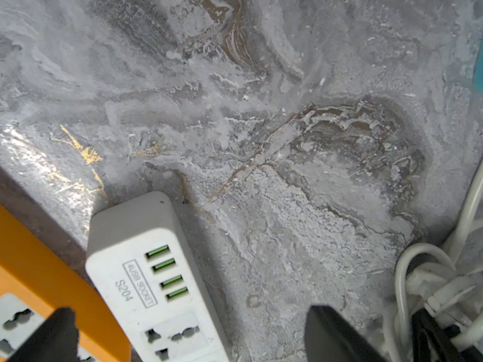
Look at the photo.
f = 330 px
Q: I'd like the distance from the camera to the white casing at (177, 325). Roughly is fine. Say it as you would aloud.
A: nineteen centimetres
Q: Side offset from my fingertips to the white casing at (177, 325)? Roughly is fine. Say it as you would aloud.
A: left: one centimetre
